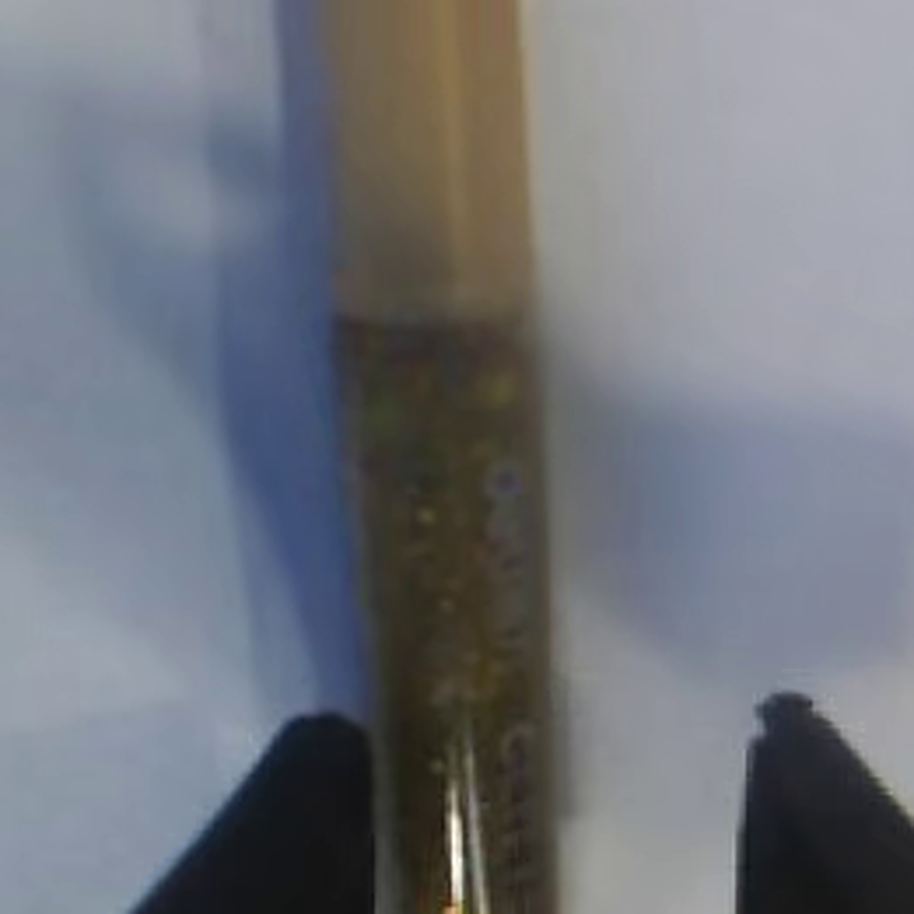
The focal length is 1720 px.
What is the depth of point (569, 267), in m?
0.122
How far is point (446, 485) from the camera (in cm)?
11.5
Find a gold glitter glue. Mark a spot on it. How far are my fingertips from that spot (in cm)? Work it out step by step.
Where the fingertips would meet: at (563, 838), depth ≈ 12.0 cm
Gold glitter glue: at (449, 653), depth ≈ 12.0 cm
Forward = object depth − fingertip depth = 12.0 − 12.0 = 0.0 cm
Right of the fingertips ≈ -0.8 cm
Down from the fingertips ≈ -1.3 cm
Total distance = √(forward² + right² + down²) = √(0.0² + (-0.8)² + (-1.3)²) = 1.5 cm
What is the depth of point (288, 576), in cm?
12.8
